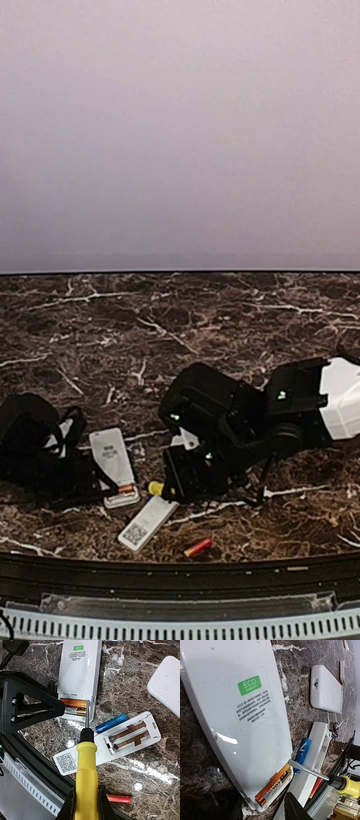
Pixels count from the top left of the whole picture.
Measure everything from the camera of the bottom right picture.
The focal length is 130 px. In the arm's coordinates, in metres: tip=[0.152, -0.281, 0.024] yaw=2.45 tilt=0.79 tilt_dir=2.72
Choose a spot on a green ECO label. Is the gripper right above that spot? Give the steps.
Green ECO label: at (249, 685)
Going straight down, the gripper lands at: (263, 798)
Offset right in the image ≈ -0.012 m
Offset up in the image ≈ 0.081 m
Image right, in the arm's axes = (cos(yaw), sin(yaw)) = (cos(2.45), sin(2.45)) = (-0.770, 0.638)
Image up, in the arm's axes = (-sin(yaw), cos(yaw)) = (-0.638, -0.770)
Move = offset right × image right + offset up × image up = -0.012 × (-0.770, 0.638) + 0.081 × (-0.638, -0.770) = (-0.042, -0.070) m
New position = tip + move = (0.152, -0.281) + (-0.042, -0.070) = (0.110, -0.351) m
Length of the move = √((-0.042)² + (-0.070)²) = 0.082 m
Lined up (within 0.02 m)? 0.082 ≥ 0.02, so no
